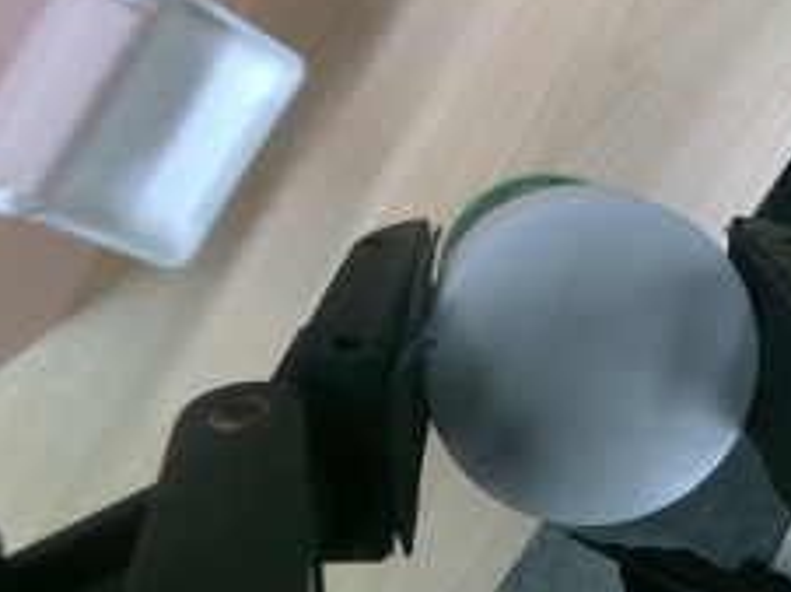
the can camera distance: 9 cm
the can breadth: 4 cm
